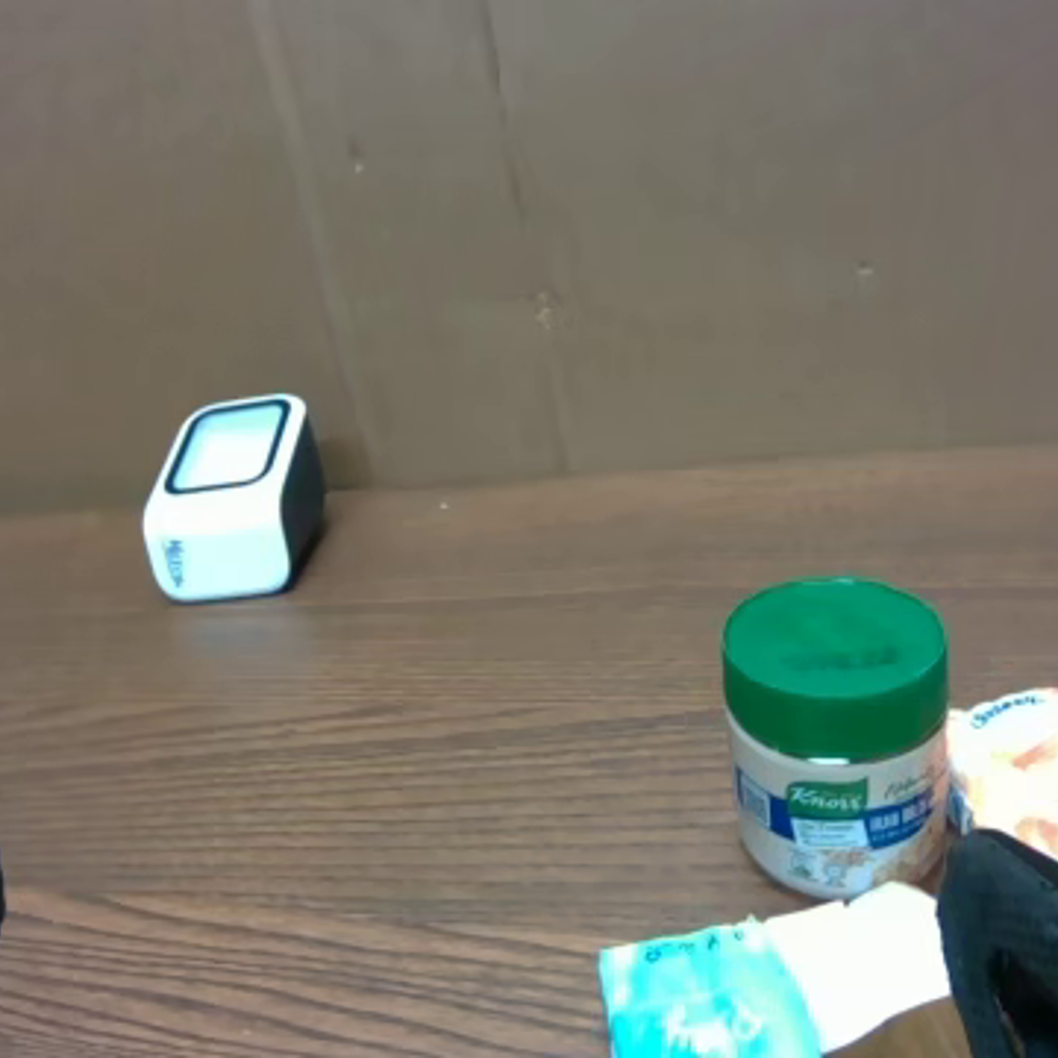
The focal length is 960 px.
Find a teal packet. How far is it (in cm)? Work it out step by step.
Position in the image: (703, 997)
Edges: (603, 988), (797, 988)
Size in pixels = 797 - 603 = 194 px
Real size ≈ 5.0 cm
Depth = focal length · real size / size in pixels = 960 · 5.0 / 194 = 24.7 cm
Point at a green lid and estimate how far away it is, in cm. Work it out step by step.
Position in the image: (833, 642)
Edges: (724, 670), (944, 670)
Size in pixels = 944 - 724 = 220 px
Real size ≈ 6.1 cm
Depth = focal length · real size / size in pixels = 960 · 6.1 / 220 = 26.6 cm
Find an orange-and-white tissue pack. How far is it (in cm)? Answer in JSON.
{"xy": [1056, 789], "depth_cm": 29.2}
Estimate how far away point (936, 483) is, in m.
0.534
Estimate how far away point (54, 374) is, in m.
0.748
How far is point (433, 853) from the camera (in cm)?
35.5
